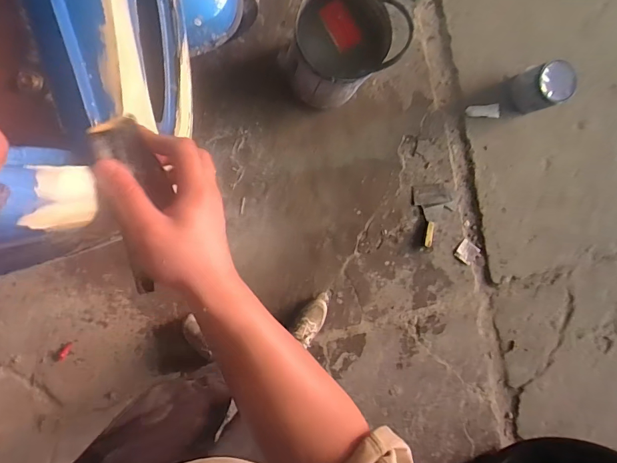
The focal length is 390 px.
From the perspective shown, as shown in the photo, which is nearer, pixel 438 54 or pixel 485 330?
pixel 438 54

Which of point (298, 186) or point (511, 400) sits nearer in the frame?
point (298, 186)

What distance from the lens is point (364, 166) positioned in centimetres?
146.7

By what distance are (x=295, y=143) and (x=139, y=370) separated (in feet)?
3.232

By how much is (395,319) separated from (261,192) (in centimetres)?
74.7

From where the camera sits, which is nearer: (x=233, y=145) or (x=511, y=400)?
(x=233, y=145)

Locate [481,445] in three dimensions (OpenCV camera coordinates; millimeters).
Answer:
(725, 900, 1632)

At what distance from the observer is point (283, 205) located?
4.703ft

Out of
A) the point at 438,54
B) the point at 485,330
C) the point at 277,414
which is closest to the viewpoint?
the point at 277,414

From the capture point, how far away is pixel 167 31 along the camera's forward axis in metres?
0.570

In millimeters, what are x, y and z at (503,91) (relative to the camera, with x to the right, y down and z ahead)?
(725, -518, 1443)

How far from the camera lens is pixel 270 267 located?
1.471 metres

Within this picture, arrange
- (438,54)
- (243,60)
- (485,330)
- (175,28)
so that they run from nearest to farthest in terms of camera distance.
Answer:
(175,28)
(243,60)
(438,54)
(485,330)

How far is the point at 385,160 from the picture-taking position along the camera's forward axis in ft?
4.795

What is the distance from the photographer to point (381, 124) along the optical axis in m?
1.446

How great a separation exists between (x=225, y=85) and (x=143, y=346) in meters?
0.969

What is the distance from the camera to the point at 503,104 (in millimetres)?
1453

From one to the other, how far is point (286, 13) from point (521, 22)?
34.95 inches

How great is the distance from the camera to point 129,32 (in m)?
0.358

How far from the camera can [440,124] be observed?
1479 millimetres

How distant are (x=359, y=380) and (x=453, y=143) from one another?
101.2 cm

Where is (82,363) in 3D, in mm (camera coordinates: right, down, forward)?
(-796, 466, 1370)

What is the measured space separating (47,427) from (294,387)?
1.496 m
